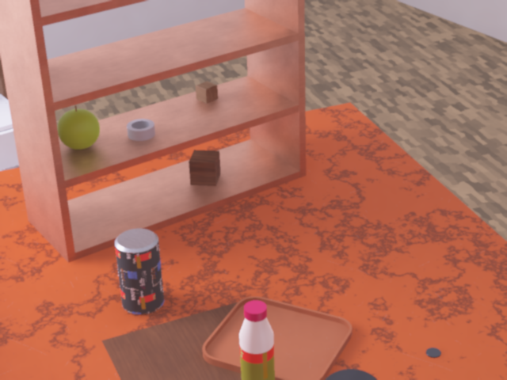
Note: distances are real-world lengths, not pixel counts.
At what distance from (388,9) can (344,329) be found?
3.559 metres

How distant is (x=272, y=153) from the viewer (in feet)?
6.563

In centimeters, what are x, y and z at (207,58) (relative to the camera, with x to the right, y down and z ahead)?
(-7.8, -22.1, 171.3)

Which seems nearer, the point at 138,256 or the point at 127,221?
the point at 138,256

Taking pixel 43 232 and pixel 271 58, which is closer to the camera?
pixel 43 232

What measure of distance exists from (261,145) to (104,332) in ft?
2.031

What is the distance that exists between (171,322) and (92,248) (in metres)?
0.249

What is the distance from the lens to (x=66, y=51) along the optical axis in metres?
4.435

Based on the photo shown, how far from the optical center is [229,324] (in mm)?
1546

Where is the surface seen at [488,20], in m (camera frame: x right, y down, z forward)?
(1.039, -0.752, 4.525)

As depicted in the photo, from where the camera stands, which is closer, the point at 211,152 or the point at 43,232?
the point at 43,232

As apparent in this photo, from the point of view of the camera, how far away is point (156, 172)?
76.84 inches

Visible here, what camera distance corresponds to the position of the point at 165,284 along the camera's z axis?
1650mm

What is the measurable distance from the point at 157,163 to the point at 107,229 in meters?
0.272

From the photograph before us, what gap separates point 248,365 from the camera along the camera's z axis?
1364 millimetres

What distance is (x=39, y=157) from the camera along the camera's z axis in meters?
1.674

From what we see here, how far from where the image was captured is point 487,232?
69.02 inches
